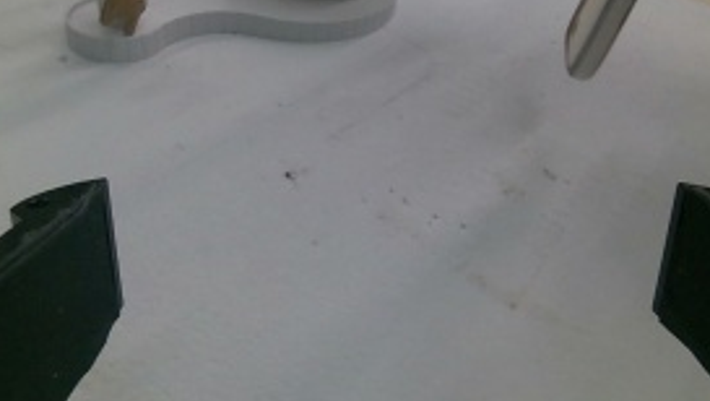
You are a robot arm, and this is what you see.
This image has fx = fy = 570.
Query: Estimate the distance that separates the point at (126, 95) and the point at (638, 233). Report lengths in metres.
Result: 0.283 meters
Query: Estimate the distance that separates the point at (79, 238) and the point at (469, 331). Report lengths in metres.
Result: 0.187 meters
Query: Estimate the distance that separates the point at (113, 16) and the point at (19, 371). Report lengths in metres.
Result: 0.283 meters
Query: Depth reading at the point at (19, 371), in metres?
Result: 0.066 meters
